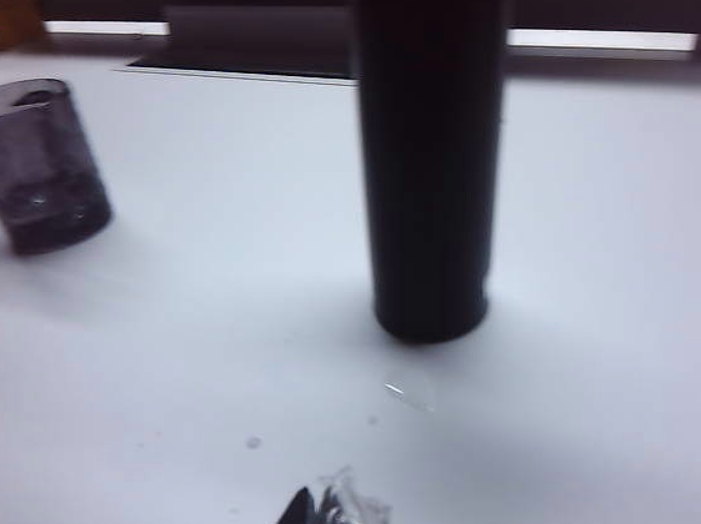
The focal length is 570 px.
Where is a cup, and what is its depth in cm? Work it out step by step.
Pixel: (39, 165)
Edges: (3, 84), (63, 247)
Size in the image = √((63 − 3)² + (247 − 84)²) = 174 px
Physical size ≈ 12.2 cm
Distance = focal length × physical size ÷ size in the image = 570 × 12.2 ÷ 174 = 40.0 cm
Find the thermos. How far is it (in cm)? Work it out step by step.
Pixel: (429, 160)
Edges: (364, 158), (497, 158)
Size in the image = 497 − 364 = 133 px
Physical size ≈ 5.8 cm
Distance = focal length × physical size ÷ size in the image = 570 × 5.8 ÷ 133 = 24.9 cm
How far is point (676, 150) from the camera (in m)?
0.442
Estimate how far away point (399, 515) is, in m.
0.221
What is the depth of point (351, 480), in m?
0.235
